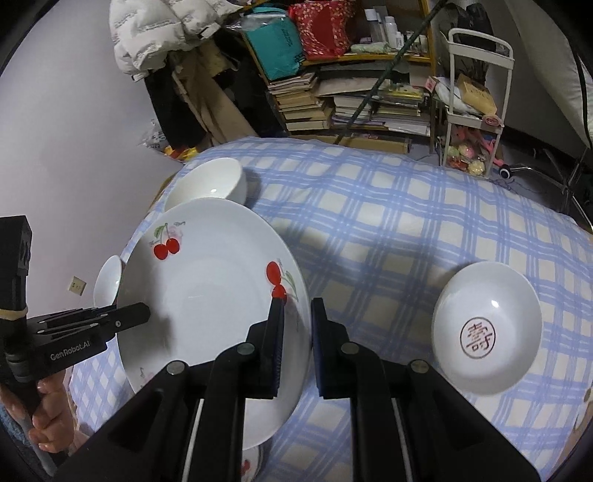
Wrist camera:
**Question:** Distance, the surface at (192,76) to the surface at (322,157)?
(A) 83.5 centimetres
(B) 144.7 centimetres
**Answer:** (A) 83.5 centimetres

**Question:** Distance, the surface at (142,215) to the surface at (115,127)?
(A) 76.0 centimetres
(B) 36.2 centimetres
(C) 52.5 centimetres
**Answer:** (C) 52.5 centimetres

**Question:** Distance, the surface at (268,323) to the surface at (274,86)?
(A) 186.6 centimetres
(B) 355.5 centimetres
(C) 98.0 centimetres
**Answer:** (C) 98.0 centimetres

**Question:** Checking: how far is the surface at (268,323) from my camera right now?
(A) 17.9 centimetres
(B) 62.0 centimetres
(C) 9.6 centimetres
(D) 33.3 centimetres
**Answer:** (C) 9.6 centimetres

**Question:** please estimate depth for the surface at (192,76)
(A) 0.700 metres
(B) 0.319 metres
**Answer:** (A) 0.700 metres

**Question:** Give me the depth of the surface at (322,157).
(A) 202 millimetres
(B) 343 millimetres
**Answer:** (B) 343 millimetres

